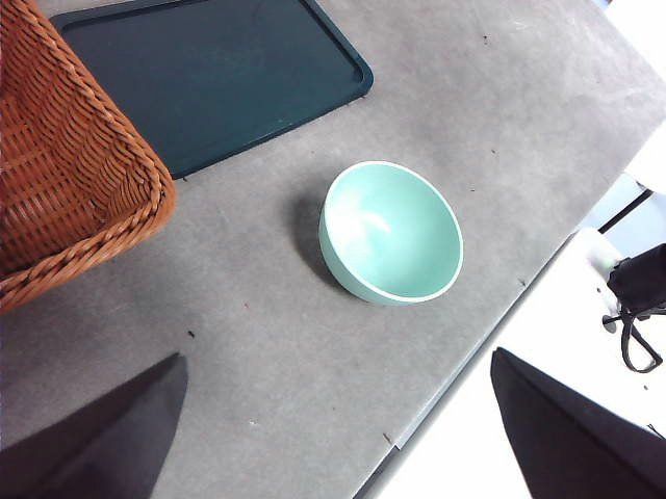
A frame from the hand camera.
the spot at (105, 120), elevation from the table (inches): 2.4
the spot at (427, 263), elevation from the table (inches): 1.1
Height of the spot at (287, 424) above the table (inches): 0.0
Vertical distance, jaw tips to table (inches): 8.4
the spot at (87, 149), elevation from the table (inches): 1.4
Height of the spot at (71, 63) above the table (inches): 2.5
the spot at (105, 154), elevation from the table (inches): 1.8
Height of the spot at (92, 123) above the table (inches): 2.1
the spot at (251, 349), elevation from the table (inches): 0.0
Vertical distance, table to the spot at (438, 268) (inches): 1.5
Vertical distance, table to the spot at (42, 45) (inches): 2.4
